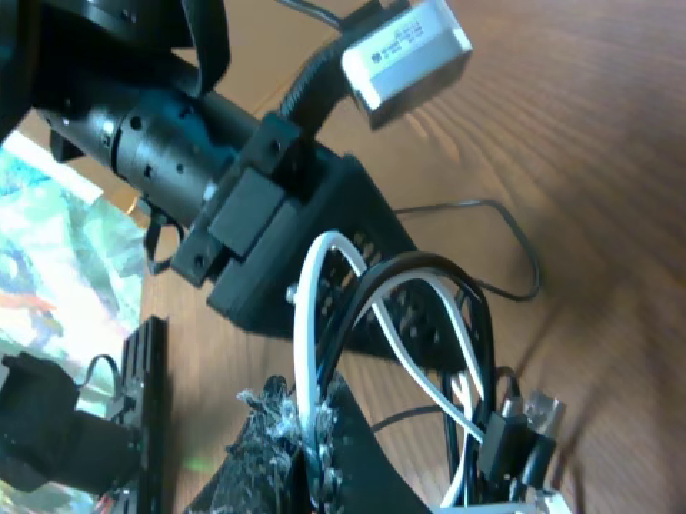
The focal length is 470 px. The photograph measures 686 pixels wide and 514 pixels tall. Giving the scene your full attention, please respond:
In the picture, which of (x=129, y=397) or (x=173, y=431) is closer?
(x=173, y=431)

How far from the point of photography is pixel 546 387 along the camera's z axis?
0.847ft

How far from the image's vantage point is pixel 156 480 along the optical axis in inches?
16.02

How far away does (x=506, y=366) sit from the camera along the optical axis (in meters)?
0.28

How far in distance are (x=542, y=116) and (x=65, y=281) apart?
36.90 inches

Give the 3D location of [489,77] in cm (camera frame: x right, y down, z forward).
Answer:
(13.6, -16.8, 44.8)

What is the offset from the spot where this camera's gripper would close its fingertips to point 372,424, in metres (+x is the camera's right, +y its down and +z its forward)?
(0.029, 0.077, 0.218)

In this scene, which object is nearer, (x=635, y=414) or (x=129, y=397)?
(x=635, y=414)

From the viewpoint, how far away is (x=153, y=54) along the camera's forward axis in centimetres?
17.4

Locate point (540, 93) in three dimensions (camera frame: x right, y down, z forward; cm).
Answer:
(15.9, -13.3, 39.3)

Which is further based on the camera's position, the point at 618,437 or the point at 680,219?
the point at 680,219

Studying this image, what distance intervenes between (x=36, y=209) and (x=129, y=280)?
0.758 feet

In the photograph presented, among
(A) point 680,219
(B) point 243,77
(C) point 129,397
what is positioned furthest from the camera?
(B) point 243,77

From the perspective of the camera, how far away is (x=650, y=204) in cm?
28.2

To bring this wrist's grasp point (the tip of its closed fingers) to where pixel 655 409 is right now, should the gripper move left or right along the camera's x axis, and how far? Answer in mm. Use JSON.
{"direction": "right", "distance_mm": 151}

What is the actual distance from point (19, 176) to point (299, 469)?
38.14 inches

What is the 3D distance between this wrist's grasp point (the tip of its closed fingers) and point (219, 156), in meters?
0.11

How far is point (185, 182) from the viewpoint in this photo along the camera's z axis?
0.17 meters

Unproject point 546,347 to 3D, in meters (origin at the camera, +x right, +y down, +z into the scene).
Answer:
(0.112, 0.051, 0.271)

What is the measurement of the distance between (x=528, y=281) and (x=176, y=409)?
1.176 ft

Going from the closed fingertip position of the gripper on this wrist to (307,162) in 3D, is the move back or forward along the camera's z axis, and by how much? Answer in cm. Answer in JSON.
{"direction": "forward", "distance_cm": 6.0}

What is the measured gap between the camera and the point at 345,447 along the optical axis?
65mm

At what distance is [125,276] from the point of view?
95.5cm

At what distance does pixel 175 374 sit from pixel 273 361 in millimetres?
162

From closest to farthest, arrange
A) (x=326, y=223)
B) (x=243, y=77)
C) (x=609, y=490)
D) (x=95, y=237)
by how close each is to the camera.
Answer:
(x=326, y=223), (x=609, y=490), (x=243, y=77), (x=95, y=237)

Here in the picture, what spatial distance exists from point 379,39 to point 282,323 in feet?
0.33

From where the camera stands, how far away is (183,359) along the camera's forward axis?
0.51 meters
